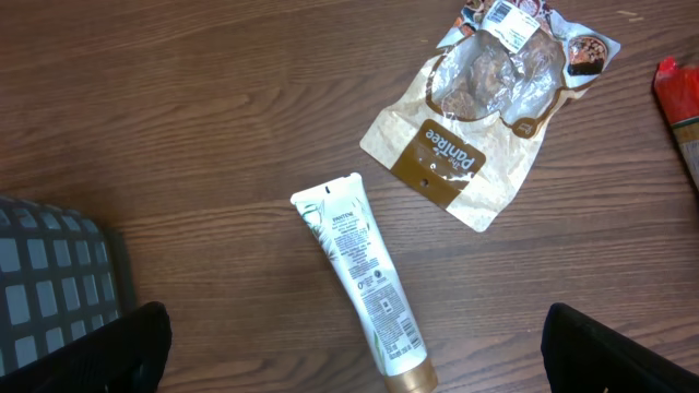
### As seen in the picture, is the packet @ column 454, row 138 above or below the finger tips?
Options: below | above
above

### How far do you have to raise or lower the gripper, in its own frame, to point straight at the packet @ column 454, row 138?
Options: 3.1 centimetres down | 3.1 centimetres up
3.1 centimetres down

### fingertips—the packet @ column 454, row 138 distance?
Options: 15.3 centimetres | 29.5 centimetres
29.5 centimetres

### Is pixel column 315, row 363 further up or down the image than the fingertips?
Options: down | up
down

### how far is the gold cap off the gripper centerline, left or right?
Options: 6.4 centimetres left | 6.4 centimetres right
6.4 centimetres right

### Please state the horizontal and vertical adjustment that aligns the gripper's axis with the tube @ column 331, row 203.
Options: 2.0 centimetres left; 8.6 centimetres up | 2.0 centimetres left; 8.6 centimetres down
2.0 centimetres left; 8.6 centimetres down

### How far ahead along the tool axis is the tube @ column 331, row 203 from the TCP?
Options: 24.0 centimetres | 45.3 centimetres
24.0 centimetres

